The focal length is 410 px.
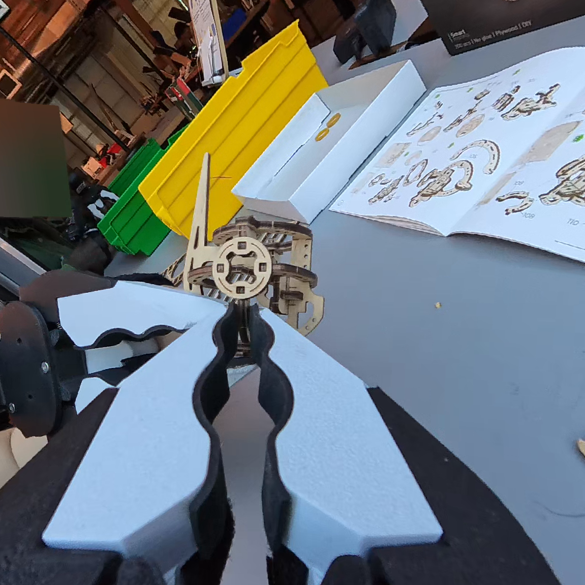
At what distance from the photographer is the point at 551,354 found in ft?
0.600

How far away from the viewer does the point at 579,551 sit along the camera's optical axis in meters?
0.132

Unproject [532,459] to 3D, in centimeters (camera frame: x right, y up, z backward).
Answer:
(8.9, -6.5, -15.9)

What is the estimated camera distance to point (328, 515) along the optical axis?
0.208 ft

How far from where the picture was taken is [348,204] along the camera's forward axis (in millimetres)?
385

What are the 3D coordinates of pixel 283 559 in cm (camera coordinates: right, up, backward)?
(-0.5, -13.1, -18.3)

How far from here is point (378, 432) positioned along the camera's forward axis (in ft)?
0.270

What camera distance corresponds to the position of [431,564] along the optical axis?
5.8 centimetres

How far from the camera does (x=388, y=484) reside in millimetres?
71

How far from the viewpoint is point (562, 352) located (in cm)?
18.1

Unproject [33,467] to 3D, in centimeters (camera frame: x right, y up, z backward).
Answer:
(-4.8, -3.3, -6.7)

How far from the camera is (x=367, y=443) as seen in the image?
0.261ft
